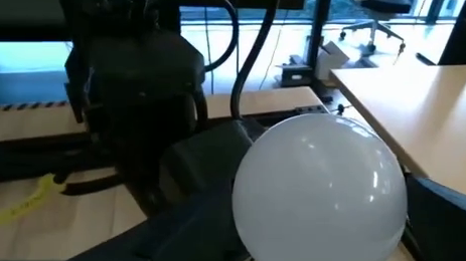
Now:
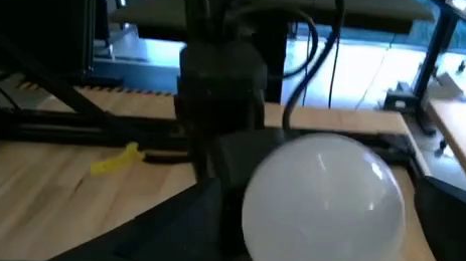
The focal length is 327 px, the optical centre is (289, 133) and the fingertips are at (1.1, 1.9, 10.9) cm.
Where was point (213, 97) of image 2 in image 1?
[145, 99]
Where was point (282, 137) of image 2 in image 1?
[242, 129]
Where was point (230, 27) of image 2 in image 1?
[149, 16]
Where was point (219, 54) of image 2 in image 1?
[141, 48]
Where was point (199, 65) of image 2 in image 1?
[119, 64]
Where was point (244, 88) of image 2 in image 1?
[181, 83]
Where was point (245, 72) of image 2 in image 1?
[180, 65]
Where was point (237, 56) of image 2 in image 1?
[161, 48]
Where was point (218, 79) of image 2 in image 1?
[149, 77]
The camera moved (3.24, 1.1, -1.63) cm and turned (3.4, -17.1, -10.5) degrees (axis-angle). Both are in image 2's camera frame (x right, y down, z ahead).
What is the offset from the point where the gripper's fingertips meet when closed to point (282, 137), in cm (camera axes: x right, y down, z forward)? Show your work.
In image 1: (242, 129)
Lens distortion: small
Without the rotation = (242, 129) rotated by (-3.4, 17.1, 10.5) degrees = (340, 149)
Disparity in x = 340 - 282 = 58 px
Pixels from centre = 340 - 289 = 51 px
Depth = (focal length * move right - pixels from centre * move ahead) / disparity = (327 * 3.24 - 51 * (-1.63)) / 58 = (1059.48 - (-83.13)) / 58 = 1142.61 / 58 = 19.7 cm
Right of the camera = (x - centre x) * depth / focal length = (282 - 289) * 19.7 / 327 = -0.4 cm
Down from the camera = (y - centre y) * depth / focal length = (137 - 133) * 19.7 / 327 = 0.2 cm
From the fingertips = (right, down, depth) - fingertips = (-0.4, 0.2, 19.7) - (1.1, 1.9, 10.9) = (-1.5, -1.7, 8.8) cm
Between the fingers? no
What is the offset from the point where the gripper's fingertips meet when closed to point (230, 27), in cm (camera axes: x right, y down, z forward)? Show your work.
In image 1: (149, 16)
Lens distortion: small
Without the rotation = (149, 16) rotated by (-3.4, 17.1, 10.5) degrees = (275, 32)
Disparity in x = 275 - 230 = 45 px
Pixels from centre = 275 - 289 = -14 px
Depth = (focal length * move right - pixels from centre * move ahead) / disparity = (327 * 3.24 - (-14) * (-1.63)) / 45 = (1059.48 - 22.82) / 45 = 1036.66 / 45 = 23.0 cm
Right of the camera = (x - centre x) * depth / focal length = (230 - 289) * 23.0 / 327 = -4.1 cm
Down from the camera = (y - centre y) * depth / focal length = (27 - 133) * 23.0 / 327 = -7.5 cm
From the fingertips = (right, down, depth) - fingertips = (-4.1, -7.5, 23.0) - (1.1, 1.9, 10.9) = (-5.2, -9.4, 12.1) cm
Between the fingers? no
